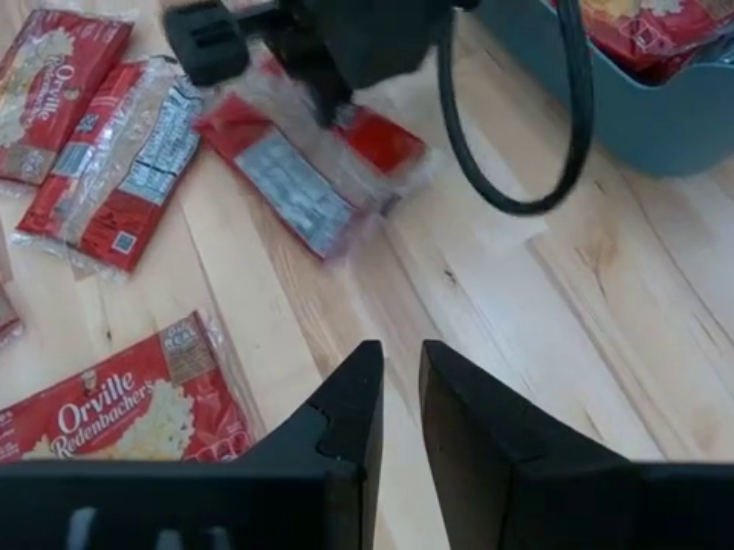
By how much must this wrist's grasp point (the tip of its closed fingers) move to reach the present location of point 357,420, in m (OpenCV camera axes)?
(-0.009, 0.001, -0.040)

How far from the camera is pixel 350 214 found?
0.333m

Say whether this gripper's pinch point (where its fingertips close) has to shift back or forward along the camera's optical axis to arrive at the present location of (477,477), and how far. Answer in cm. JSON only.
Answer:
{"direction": "back", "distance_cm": 4.0}

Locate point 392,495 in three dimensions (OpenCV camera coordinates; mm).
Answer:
(14, 125, 280)

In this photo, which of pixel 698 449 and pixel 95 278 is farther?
pixel 95 278

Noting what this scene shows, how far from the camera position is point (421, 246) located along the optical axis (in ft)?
1.095

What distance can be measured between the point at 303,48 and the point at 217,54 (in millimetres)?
52

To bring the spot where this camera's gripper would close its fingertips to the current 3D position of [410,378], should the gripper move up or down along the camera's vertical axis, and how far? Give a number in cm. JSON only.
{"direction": "down", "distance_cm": 4.4}

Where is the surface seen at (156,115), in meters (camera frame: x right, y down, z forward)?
(-0.158, -0.120, 0.367)

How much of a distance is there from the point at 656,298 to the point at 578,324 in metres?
0.051

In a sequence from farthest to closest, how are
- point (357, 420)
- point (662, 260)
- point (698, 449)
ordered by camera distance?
point (662, 260), point (698, 449), point (357, 420)

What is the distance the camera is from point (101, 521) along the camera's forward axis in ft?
0.112

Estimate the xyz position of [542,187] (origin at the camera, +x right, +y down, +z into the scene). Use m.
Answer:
(0.119, -0.060, 0.341)

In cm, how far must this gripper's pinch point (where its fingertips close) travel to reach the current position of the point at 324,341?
21.1

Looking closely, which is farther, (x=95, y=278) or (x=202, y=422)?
(x=95, y=278)

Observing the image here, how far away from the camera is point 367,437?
6.7 centimetres

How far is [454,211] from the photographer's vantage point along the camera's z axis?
1.118ft

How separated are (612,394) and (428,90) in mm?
247

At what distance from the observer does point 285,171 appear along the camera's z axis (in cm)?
35.0

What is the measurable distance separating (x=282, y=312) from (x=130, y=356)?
9.9cm

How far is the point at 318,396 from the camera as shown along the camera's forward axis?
7.7cm

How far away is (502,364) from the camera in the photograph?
0.301 meters

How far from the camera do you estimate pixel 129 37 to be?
0.440 meters

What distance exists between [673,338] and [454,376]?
269 millimetres

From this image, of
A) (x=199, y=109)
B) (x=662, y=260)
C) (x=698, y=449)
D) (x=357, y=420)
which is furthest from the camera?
(x=199, y=109)

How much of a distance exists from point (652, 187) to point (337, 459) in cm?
34.5
